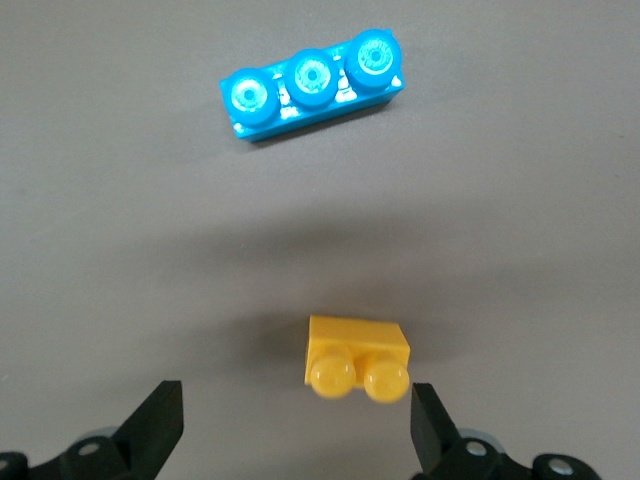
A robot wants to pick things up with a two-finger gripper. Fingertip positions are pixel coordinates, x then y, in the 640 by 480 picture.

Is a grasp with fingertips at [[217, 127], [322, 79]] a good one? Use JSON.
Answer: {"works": false, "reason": "finger_hits_object"}

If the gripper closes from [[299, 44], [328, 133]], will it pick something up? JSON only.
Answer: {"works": true}

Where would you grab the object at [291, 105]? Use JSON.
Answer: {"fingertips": [[299, 41], [326, 136]]}

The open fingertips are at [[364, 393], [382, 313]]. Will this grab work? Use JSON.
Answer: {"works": true}

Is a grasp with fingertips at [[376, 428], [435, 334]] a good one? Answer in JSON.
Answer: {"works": false, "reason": "slips"}

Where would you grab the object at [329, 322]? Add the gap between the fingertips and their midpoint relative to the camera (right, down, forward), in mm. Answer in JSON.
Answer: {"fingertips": [[332, 399], [381, 304]], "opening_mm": 72, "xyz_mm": [22, 70, 248]}

